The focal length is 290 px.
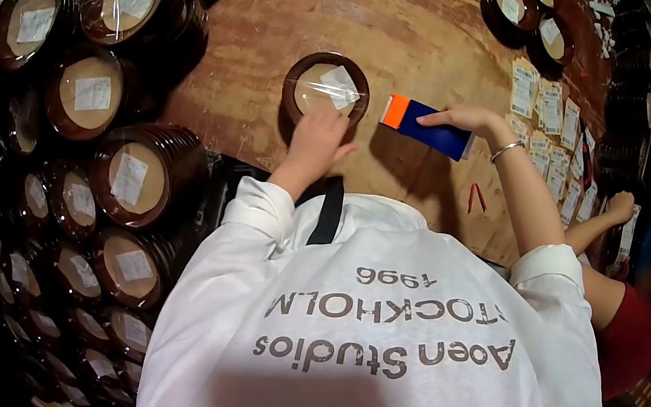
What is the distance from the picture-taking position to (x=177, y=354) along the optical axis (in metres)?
0.191

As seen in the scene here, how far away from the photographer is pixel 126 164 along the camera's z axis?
1.149 ft

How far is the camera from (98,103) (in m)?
0.310

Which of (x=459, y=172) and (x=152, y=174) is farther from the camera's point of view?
(x=459, y=172)

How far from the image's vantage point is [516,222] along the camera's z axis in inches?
12.44

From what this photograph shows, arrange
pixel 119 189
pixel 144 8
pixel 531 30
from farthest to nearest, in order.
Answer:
pixel 531 30 > pixel 119 189 > pixel 144 8

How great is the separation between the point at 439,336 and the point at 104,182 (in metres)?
0.448

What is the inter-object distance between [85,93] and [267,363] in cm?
43.7

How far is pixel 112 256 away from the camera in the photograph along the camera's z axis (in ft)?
1.237

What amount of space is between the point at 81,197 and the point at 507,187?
670 millimetres

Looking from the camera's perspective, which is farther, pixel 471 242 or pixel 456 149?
pixel 471 242

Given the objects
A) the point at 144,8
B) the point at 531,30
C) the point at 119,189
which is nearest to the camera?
the point at 144,8

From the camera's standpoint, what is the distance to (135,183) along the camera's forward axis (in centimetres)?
36.0

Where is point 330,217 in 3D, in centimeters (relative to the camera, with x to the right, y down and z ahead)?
(0.7, 2.1, 43.1)

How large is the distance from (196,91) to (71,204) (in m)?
0.335

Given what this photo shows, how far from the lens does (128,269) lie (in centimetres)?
39.3

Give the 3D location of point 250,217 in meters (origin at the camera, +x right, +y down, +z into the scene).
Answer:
(-0.095, 0.018, 0.357)

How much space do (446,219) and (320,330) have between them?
49.7 centimetres

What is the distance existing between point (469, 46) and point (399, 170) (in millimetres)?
334

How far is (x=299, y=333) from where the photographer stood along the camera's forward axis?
0.201 meters

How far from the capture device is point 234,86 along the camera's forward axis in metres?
0.508

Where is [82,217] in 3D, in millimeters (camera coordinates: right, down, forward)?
(-429, 31, 368)

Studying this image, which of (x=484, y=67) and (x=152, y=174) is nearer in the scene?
(x=152, y=174)
